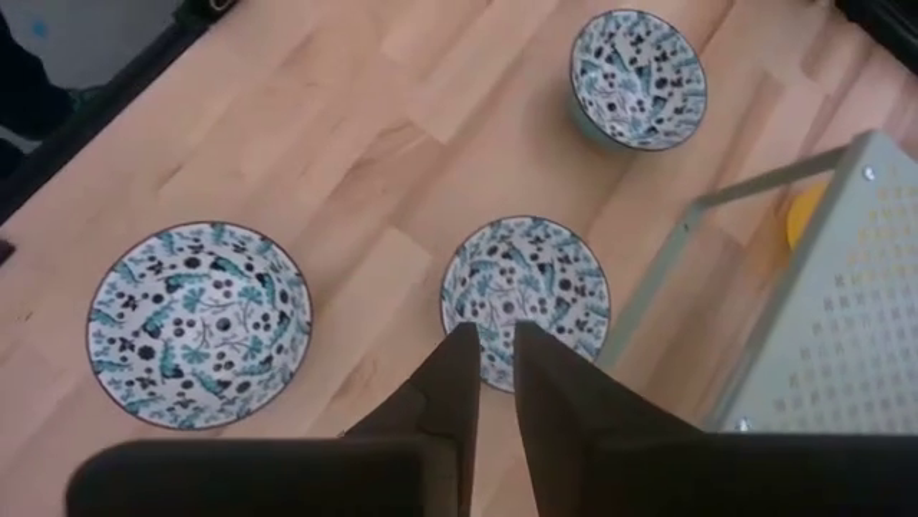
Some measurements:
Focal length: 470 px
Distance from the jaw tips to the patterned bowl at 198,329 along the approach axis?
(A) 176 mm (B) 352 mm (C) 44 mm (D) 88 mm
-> A
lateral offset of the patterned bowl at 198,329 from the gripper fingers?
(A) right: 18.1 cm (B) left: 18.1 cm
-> B
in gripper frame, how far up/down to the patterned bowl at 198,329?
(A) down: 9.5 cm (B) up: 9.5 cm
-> A
